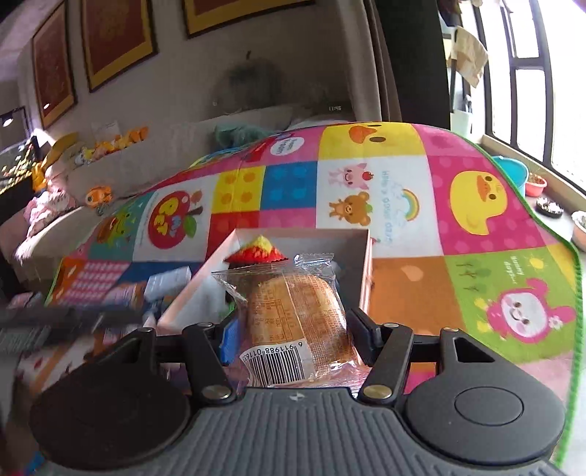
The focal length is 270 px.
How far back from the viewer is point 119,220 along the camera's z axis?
1.889 ft

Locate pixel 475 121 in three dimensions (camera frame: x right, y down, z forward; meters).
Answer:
(2.345, -1.642, 2.724)

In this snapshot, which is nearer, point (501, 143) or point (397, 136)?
point (397, 136)

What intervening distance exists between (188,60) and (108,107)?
710mm

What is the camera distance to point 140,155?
124.9 centimetres

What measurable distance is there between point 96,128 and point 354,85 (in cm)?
178.2

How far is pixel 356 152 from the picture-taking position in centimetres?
46.5

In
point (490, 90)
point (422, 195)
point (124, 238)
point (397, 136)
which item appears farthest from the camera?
point (490, 90)

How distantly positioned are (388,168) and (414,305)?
0.806 feet

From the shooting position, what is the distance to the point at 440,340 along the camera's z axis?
78mm

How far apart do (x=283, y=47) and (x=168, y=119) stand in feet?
2.458

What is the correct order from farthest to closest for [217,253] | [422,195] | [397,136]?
[397,136] > [422,195] > [217,253]

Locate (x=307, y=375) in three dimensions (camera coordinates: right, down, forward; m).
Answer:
(0.005, 0.054, 0.107)

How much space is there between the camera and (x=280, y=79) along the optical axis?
1099 mm

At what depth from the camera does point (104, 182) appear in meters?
1.375

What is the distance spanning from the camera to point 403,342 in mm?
78

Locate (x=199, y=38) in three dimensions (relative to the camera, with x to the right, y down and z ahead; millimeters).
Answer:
(-505, -1095, 1053)

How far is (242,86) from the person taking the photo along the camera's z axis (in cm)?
109.6

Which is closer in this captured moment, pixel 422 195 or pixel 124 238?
pixel 422 195

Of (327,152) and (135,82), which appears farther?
(135,82)

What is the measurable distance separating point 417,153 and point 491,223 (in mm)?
179

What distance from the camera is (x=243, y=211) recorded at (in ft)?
1.570

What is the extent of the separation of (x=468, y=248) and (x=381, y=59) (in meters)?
0.605
